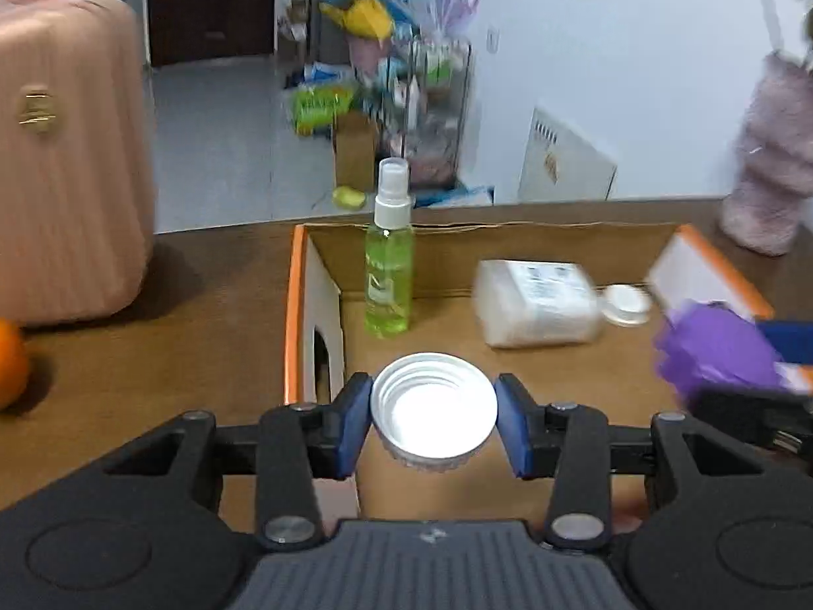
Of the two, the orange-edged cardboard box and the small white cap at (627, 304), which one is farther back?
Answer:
small white cap
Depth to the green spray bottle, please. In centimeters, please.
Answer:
32.2
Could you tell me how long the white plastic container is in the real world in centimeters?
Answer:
9.2
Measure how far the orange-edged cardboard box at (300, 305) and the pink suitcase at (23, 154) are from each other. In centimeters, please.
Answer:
21.0
